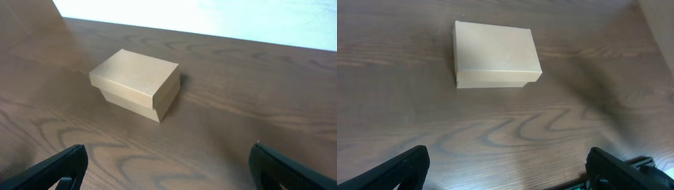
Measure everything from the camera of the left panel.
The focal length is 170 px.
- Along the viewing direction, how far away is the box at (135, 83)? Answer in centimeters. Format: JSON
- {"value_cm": 40.2}
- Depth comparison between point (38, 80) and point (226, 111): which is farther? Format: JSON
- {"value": "point (38, 80)"}
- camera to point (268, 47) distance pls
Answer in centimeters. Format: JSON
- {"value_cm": 60.8}
